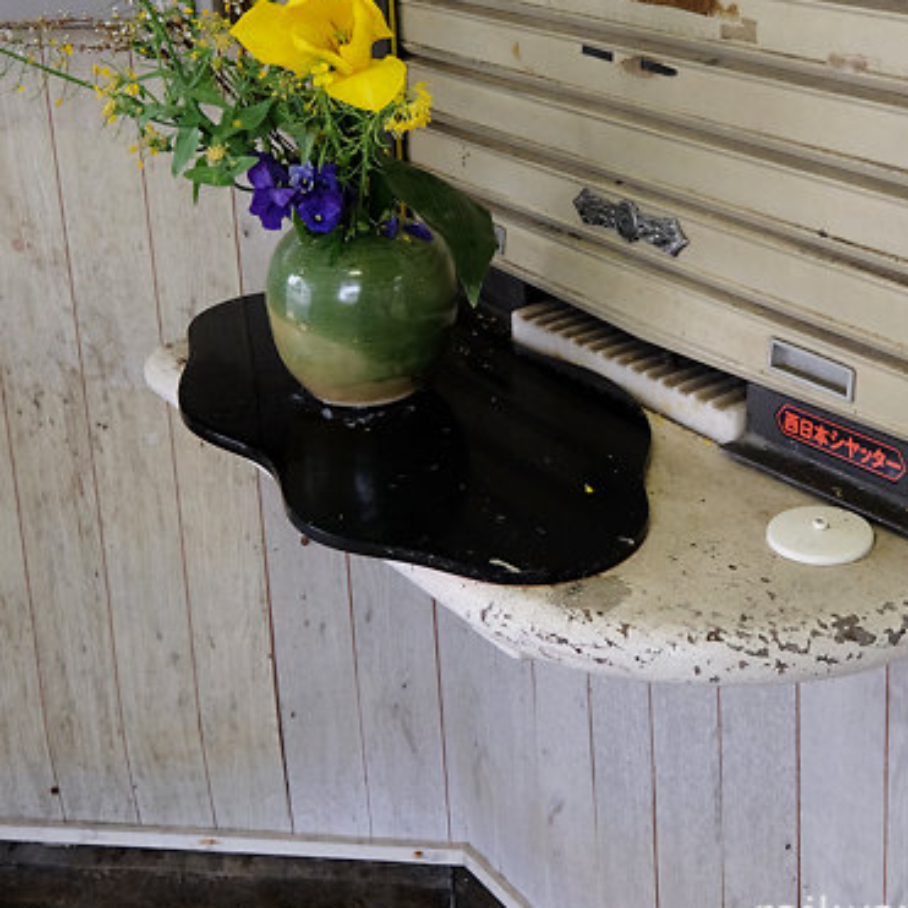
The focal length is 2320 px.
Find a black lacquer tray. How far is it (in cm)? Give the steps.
Pixel: (434, 451)
Opposite edges: (179, 392), (644, 505)
Apparent size = sqrt((644 - 179)^2 + (505 - 392)^2) = 479 px
Real size ≈ 33.2 cm
Distance = focal length * real size / apparent size = 2320 * 33.2 / 479 = 160.8 cm
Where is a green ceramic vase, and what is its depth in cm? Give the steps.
Pixel: (360, 312)
Opposite edges: (270, 321), (456, 304)
Apparent size = sqrt((456 - 270)^2 + (321 - 304)^2) = 187 px
Real size ≈ 13.2 cm
Distance = focal length * real size / apparent size = 2320 * 13.2 / 187 = 163.8 cm
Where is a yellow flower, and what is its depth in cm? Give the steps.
Pixel: (326, 45)
Opposite edges: (245, 11), (405, 79)
Apparent size = sqrt((405 - 245)^2 + (79 - 11)^2) = 174 px
Real size ≈ 11.3 cm
Distance = focal length * real size / apparent size = 2320 * 11.3 / 174 = 150.7 cm
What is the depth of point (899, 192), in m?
1.468
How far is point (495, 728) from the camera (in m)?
2.218
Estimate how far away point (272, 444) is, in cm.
164.1
